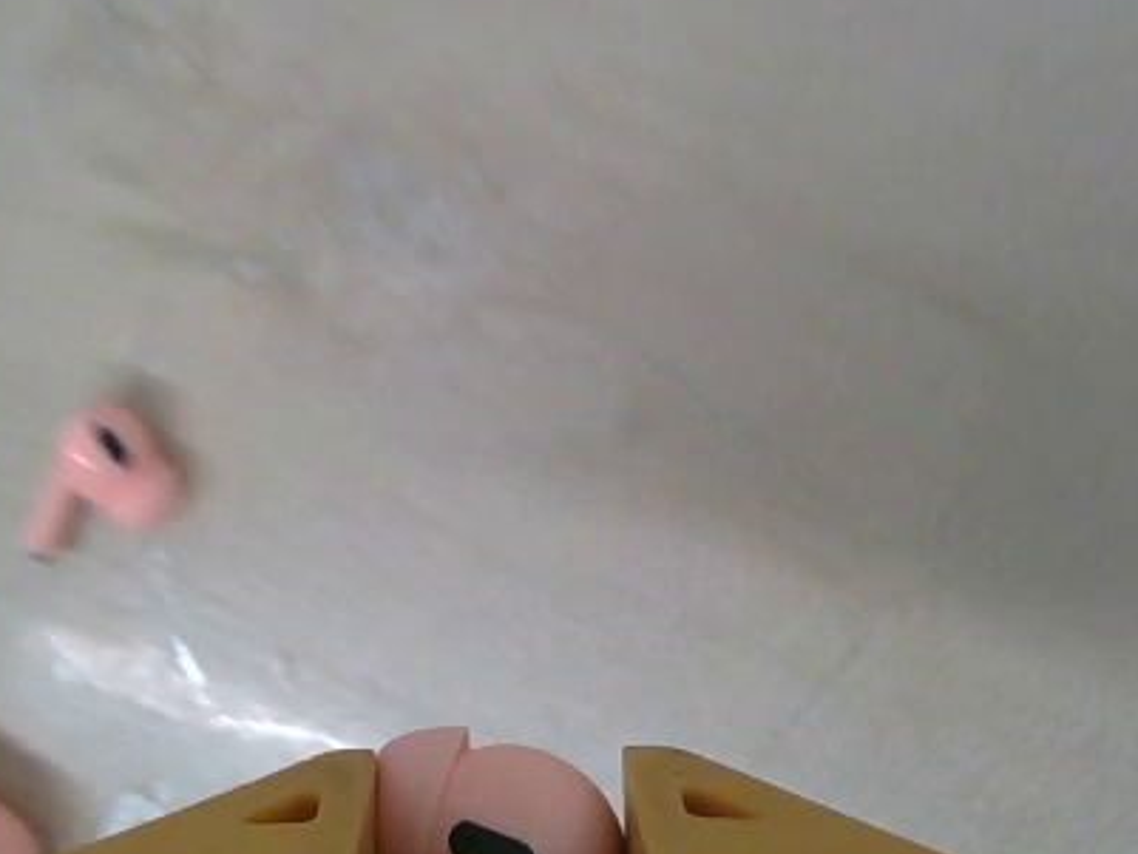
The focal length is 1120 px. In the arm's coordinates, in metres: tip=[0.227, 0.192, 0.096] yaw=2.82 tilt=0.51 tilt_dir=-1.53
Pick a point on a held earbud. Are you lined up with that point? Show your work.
Held earbud: at (500, 841)
Spot straight below the gripper: (506, 804)
Offset right in the image ≈ 0.002 m
Offset up in the image ≈ 0.002 m
Image right, in the arm's axes = (cos(yaw), sin(yaw)) = (cos(2.82), sin(2.82)) = (-0.949, 0.316)
Image up, in the arm's axes = (-sin(yaw), cos(yaw)) = (-0.316, -0.949)
Move = offset right × image right + offset up × image up = 0.002 × (-0.949, 0.316) + 0.002 × (-0.316, -0.949) = (-0.003, -0.001) m
Goal = tip + move = (0.227, 0.192) + (-0.003, -0.001) = (0.224, 0.191) m
Distance to move = √((-0.003)² + (-0.001)²) = 0.003 m
Lined up (within 0.02 m)? 0.003 < 0.02, so yes
